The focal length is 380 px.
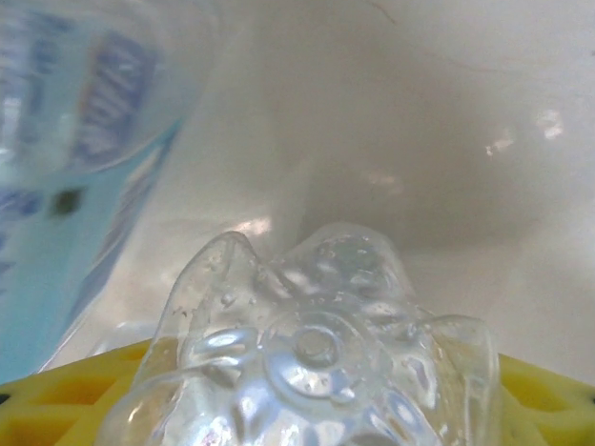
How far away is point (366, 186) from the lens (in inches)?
3.96

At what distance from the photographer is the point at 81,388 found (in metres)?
0.071

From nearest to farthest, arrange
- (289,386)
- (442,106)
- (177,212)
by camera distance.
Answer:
(289,386) < (442,106) < (177,212)

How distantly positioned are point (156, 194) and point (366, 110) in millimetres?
67

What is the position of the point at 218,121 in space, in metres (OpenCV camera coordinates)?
(-0.020, -0.026, 0.097)

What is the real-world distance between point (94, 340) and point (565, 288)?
0.181 meters

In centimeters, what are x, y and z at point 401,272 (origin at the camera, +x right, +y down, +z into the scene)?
(3.1, 1.5, 11.3)

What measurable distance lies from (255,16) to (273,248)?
6.5 centimetres

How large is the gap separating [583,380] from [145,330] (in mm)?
163

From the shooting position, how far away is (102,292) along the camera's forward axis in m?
0.145

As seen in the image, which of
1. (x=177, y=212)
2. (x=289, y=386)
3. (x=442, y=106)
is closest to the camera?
(x=289, y=386)

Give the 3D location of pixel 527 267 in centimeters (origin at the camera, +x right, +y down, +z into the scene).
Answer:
(6.6, 1.3, 10.7)

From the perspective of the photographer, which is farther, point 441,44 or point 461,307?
point 461,307

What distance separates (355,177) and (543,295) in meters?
0.068

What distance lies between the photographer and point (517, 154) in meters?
0.089

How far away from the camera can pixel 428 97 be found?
3.35 inches

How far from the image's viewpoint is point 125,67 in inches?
3.64

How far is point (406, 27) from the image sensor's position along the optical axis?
0.078m

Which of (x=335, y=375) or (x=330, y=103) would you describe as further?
(x=330, y=103)

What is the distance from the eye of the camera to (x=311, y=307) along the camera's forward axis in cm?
7.1

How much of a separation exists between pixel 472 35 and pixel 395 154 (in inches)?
1.18

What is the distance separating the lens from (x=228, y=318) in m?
0.072
